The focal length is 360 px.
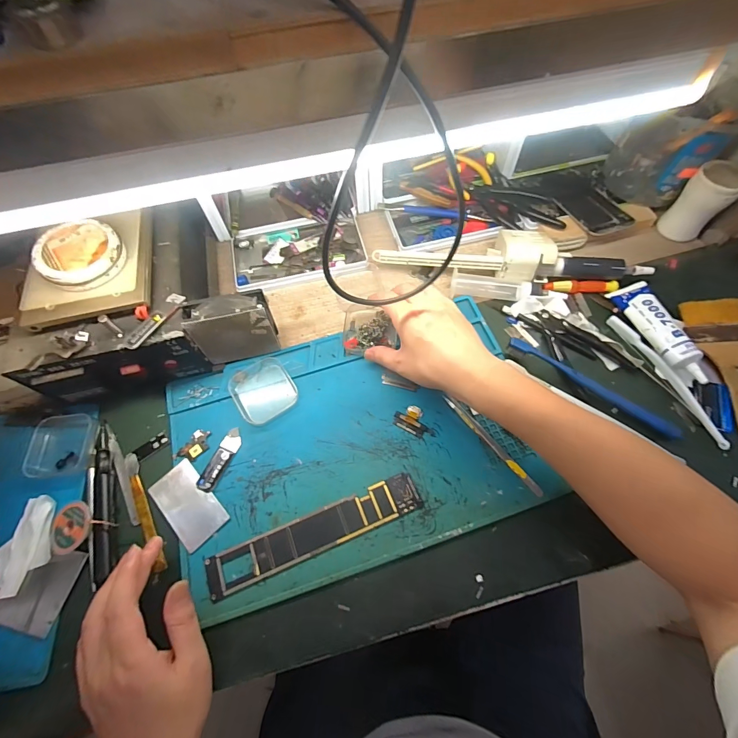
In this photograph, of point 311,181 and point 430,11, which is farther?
point 311,181

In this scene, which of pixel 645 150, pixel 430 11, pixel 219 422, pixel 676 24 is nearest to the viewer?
pixel 430 11

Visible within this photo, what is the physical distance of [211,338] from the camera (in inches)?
14.91

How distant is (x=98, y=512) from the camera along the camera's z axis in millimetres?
343

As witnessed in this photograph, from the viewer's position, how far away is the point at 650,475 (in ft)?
0.807

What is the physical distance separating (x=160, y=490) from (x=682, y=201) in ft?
2.284

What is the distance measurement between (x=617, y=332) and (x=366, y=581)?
388 millimetres

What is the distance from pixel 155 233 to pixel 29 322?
14.4 centimetres

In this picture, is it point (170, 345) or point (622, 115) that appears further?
point (170, 345)

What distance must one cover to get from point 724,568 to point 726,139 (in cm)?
46.4

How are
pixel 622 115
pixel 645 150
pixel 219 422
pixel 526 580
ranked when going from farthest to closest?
pixel 645 150 → pixel 219 422 → pixel 526 580 → pixel 622 115

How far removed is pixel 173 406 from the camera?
0.399 m

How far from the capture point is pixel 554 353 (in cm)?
41.4

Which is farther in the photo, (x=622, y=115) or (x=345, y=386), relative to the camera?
(x=345, y=386)

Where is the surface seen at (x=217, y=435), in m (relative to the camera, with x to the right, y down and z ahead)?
(-0.160, 0.070, 0.384)

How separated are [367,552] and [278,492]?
0.338 feet

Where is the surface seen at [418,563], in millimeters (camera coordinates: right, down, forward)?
(45, 176, 329)

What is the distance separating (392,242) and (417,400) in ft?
0.795

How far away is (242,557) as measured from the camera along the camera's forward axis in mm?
333

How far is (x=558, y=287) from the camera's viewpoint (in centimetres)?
45.1

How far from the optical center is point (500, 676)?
47.2 cm

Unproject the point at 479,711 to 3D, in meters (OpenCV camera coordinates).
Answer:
(0.138, 0.431, 0.457)

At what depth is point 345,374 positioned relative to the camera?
1.362ft
